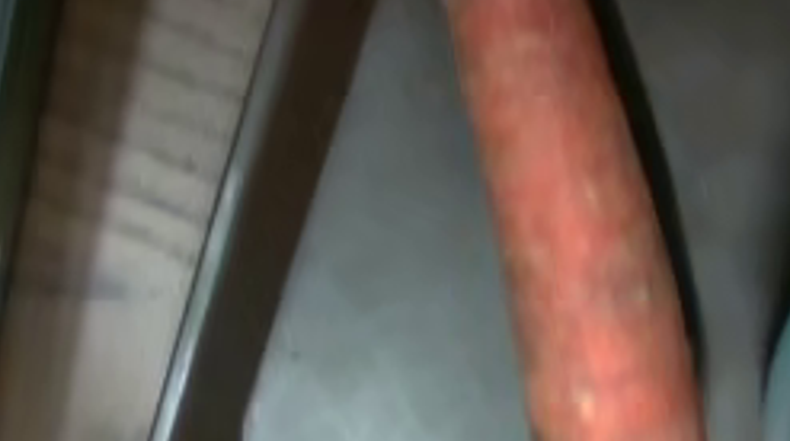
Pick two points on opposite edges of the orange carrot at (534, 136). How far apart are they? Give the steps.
Actual size ≈ 2.1 cm
Opposite edges: (480, 148), (620, 118)
Apparent size = √((620 - 480)² + (148 - 118)²) = 143 px
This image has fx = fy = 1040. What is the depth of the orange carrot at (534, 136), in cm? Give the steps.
Depth = focal length · actual size / apparent size = 1040 · 2.1 / 143 = 15.3 cm
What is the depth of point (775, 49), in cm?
16.6
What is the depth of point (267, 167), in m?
0.17
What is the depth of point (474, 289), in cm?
17.9
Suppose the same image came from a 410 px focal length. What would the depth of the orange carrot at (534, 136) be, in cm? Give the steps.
Depth = focal length · actual size / apparent size = 410 · 2.1 / 143 = 6.0 cm
